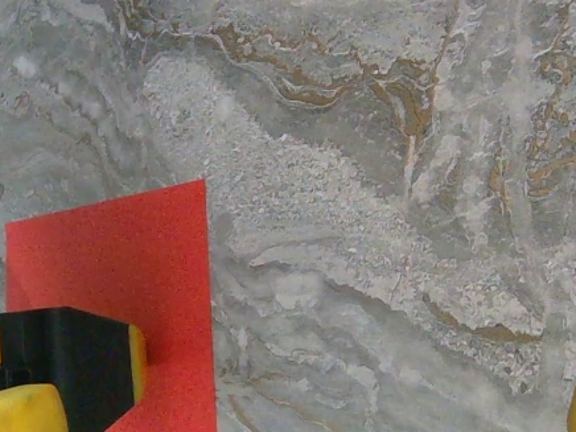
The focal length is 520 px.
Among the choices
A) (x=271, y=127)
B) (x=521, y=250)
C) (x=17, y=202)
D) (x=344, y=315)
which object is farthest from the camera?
(x=17, y=202)

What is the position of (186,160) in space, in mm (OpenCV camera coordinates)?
(-50, -27, 257)

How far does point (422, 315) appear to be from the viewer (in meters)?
0.180

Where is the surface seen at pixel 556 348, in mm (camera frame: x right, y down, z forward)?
(82, 40, 153)

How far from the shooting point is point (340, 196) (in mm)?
202

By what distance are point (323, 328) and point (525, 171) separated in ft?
0.314

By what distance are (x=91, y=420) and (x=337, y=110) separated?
0.522 feet

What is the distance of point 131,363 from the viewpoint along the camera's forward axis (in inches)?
9.19

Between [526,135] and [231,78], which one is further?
[231,78]

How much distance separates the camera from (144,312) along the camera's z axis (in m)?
0.271

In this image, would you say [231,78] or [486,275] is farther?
[231,78]

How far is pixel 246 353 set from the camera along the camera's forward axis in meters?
0.228

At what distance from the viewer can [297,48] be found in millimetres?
219

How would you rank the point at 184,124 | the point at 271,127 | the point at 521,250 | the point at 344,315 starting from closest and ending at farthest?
1. the point at 521,250
2. the point at 344,315
3. the point at 271,127
4. the point at 184,124

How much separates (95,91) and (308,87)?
15.6 centimetres

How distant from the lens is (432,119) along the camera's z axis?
181mm

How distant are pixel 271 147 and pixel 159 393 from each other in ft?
0.447

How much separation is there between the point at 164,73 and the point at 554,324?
8.50 inches

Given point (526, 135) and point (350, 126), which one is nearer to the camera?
point (526, 135)

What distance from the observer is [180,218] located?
10.17 inches

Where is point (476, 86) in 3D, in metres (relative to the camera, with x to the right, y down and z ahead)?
(0.064, -0.044, 0.172)

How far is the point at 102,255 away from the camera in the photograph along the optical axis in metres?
0.296
